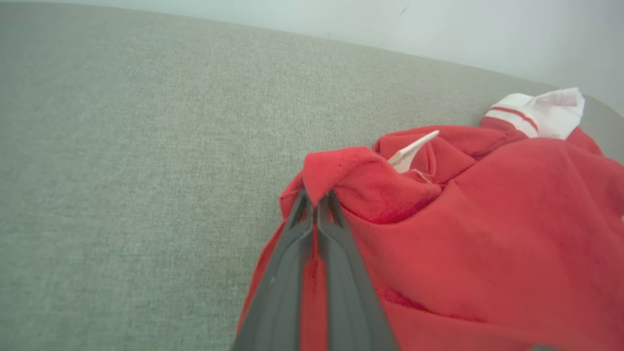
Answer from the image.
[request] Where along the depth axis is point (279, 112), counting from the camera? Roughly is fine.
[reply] 19 centimeters
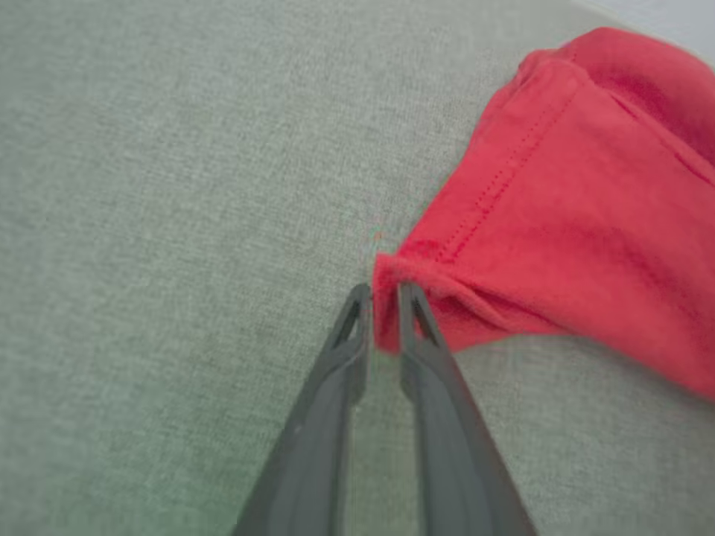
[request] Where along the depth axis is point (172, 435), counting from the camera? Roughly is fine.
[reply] 10 centimeters
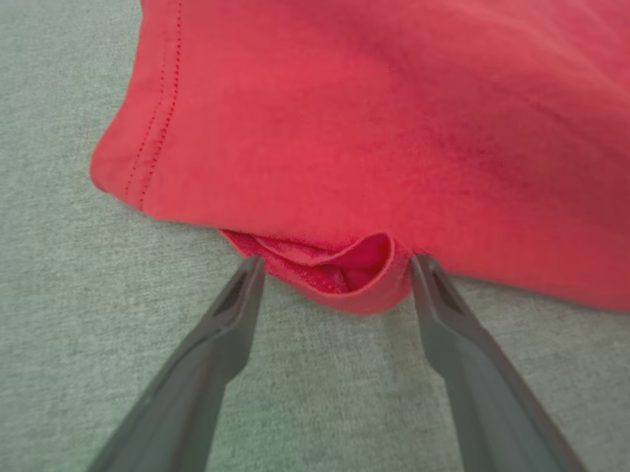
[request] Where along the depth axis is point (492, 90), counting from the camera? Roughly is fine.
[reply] 11 centimeters
